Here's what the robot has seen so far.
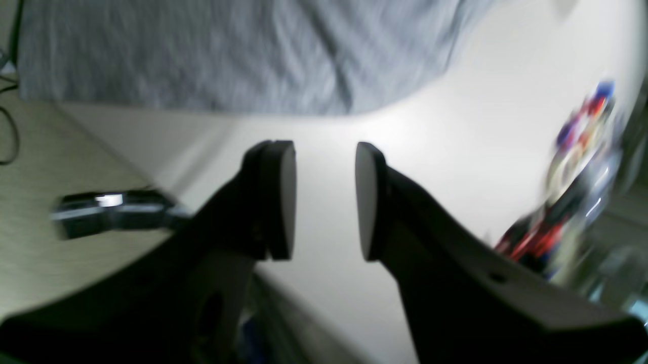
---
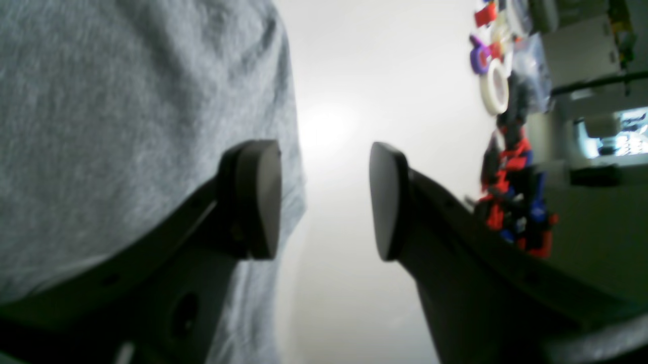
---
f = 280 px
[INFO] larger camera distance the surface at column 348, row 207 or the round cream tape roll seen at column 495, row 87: The round cream tape roll seen at column 495, row 87.
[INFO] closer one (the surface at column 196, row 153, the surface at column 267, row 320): The surface at column 196, row 153.
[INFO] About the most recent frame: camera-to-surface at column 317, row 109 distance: 27.1 centimeters.
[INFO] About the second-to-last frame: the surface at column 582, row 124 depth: 64.0 centimeters.
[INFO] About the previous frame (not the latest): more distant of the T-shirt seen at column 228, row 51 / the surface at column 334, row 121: The surface at column 334, row 121.
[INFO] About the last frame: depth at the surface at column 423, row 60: 43.2 centimeters.
